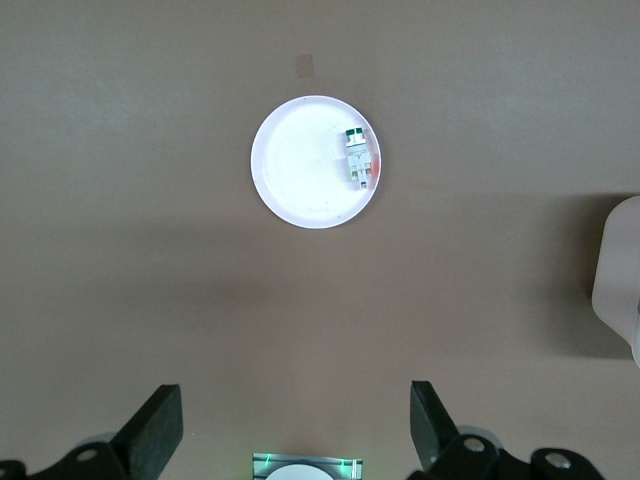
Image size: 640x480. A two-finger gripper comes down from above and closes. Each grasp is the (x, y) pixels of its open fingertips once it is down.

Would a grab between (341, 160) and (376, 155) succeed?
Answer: Yes

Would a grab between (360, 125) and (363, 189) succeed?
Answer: Yes

